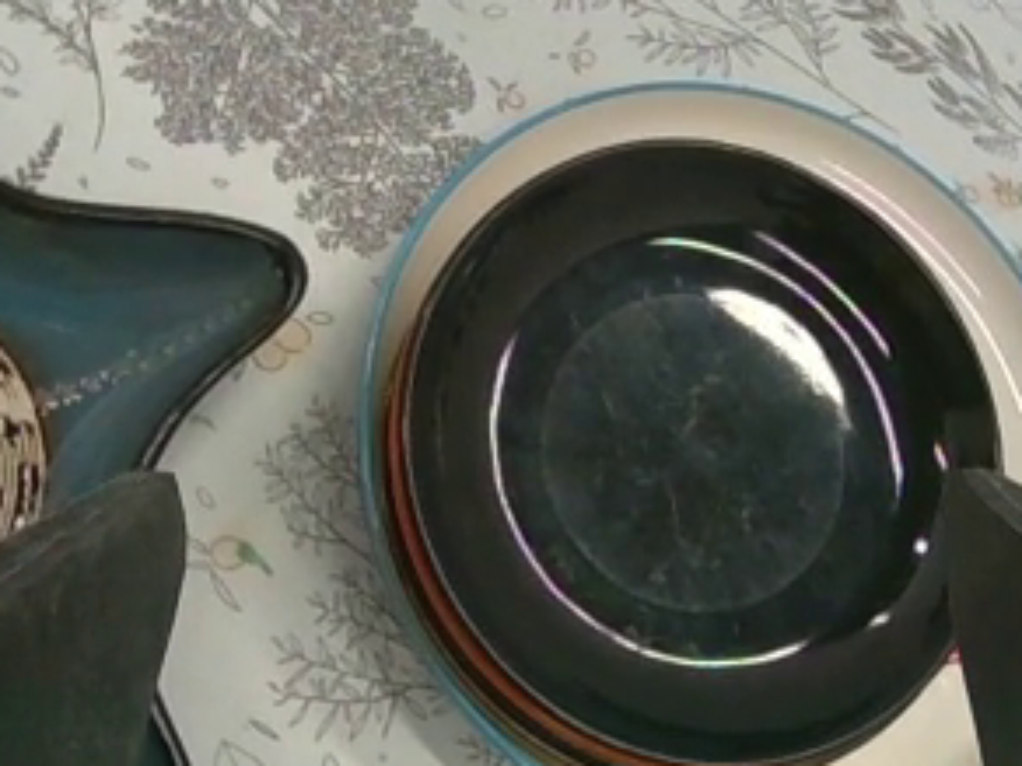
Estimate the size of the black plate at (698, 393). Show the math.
Physical size ~ 14.7 cm
Edge pixels: (701, 145), (701, 764)
Size in pixels = 764 - 145 = 619 px
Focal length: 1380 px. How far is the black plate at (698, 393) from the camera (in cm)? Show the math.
Distance = focal length * physical size / size in pixels = 1380 * 14.7 / 619 = 32.8 cm
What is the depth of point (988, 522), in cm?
13.1
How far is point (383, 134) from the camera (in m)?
0.384
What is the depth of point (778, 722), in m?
0.302
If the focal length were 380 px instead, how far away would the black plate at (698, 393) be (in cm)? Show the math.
Distance = focal length * physical size / size in pixels = 380 * 14.7 / 619 = 9.0 cm
